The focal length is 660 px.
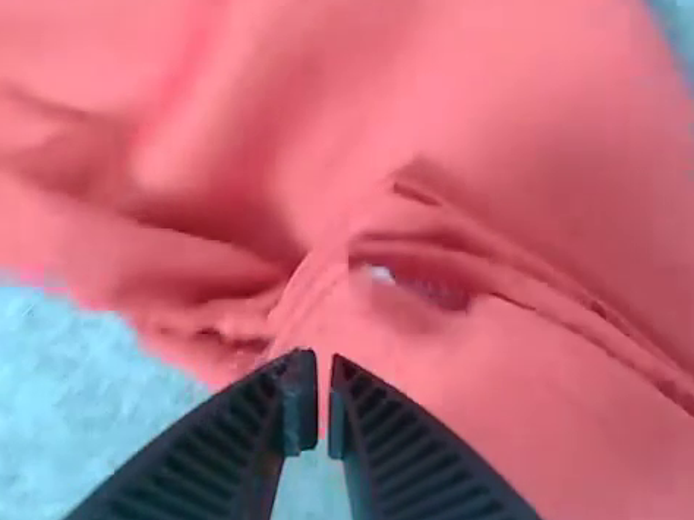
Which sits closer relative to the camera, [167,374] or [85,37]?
[85,37]

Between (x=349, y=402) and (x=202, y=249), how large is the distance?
7.3 cm

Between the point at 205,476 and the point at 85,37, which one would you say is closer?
the point at 205,476

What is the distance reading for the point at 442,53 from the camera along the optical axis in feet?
0.507

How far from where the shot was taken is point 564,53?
155 mm

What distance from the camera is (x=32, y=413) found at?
0.675ft

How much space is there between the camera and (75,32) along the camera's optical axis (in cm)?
15.7

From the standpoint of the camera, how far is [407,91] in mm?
157

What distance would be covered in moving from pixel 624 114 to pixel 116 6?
0.121 meters

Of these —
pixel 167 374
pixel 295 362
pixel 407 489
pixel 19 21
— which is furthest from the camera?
pixel 167 374

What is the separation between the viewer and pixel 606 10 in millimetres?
155

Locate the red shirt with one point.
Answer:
[495, 161]

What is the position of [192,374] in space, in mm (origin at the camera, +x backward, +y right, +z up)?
(-185, -43, -32)

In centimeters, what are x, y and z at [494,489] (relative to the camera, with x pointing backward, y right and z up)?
(-9.2, 2.0, -3.2)

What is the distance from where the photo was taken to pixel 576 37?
15.6 centimetres

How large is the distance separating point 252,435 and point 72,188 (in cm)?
9.2

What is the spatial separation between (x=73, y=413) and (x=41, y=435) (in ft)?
0.048

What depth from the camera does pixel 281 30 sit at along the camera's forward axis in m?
0.152
